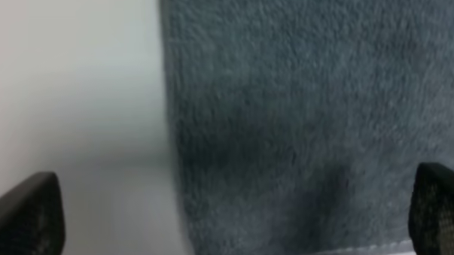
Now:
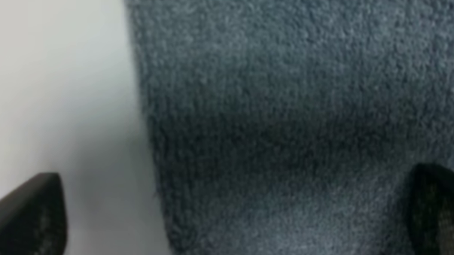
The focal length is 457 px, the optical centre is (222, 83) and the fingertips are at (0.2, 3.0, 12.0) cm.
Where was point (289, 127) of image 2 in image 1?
[276, 128]
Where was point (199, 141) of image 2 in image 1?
[213, 138]
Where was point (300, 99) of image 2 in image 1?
[285, 109]
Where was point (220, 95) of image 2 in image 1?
[230, 105]
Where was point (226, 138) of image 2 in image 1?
[232, 136]
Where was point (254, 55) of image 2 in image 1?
[254, 77]
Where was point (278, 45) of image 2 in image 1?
[271, 71]
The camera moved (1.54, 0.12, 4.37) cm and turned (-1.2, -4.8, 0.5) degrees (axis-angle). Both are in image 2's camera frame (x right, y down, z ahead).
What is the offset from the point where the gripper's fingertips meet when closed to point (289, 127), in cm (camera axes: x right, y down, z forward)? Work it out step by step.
Same point in image 1: (276, 128)
Lens distortion: small
Corrected for the turn = (276, 128) rotated by (1.2, 4.8, -0.5) degrees = (316, 118)
Shift in x = 316 - 289 = 27 px
Pixels from centre = 316 - 222 = 94 px
Depth = (focal length * move right - pixels from centre * move ahead) / shift = (457 * 1.54 - 94 * 4.37) / 27 = (703.78 - 410.78) / 27 = 293 / 27 = 10.9 cm
Right of the camera = (x - centre x) * depth / focal length = (289 - 222) * 10.9 / 457 = 1.6 cm
Down from the camera = (y - centre y) * depth / focal length = (127 - 83) * 10.9 / 457 = 1.0 cm
Offset = (right, down, depth) - fingertips = (1.6, 1.0, 10.9) - (0.2, 3.0, 12.0) = (1.4, -2.0, -1.1) cm
Between the fingers? no
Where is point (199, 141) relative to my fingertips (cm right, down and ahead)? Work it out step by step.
Same point in image 1: (213, 138)
Lens distortion: small
Corrected for the turn = (213, 138) rotated by (1.2, 4.8, -0.5) degrees = (252, 128)
Shift in x = 252 - 199 = 53 px
Pixels from centre = 252 - 222 = 30 px
Depth = (focal length * move right - pixels from centre * move ahead) / shift = (457 * 1.54 - 30 * 4.37) / 53 = (703.78 - 131.1) / 53 = 572.68 / 53 = 10.8 cm
Right of the camera = (x - centre x) * depth / focal length = (199 - 222) * 10.8 / 457 = -0.5 cm
Down from the camera = (y - centre y) * depth / focal length = (141 - 83) * 10.8 / 457 = 1.4 cm
Offset = (right, down, depth) - fingertips = (-0.5, 1.4, 10.8) - (0.2, 3.0, 12.0) = (-0.7, -1.6, -1.2) cm
Between the fingers? no
